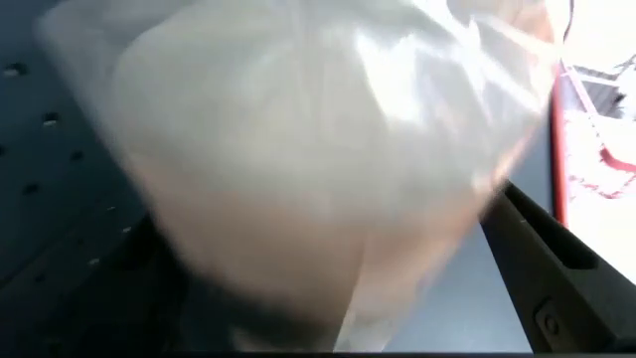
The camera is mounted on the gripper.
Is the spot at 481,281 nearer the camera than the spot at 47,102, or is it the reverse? The spot at 47,102
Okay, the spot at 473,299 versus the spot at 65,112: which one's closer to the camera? The spot at 65,112
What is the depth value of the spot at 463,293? 0.225 m
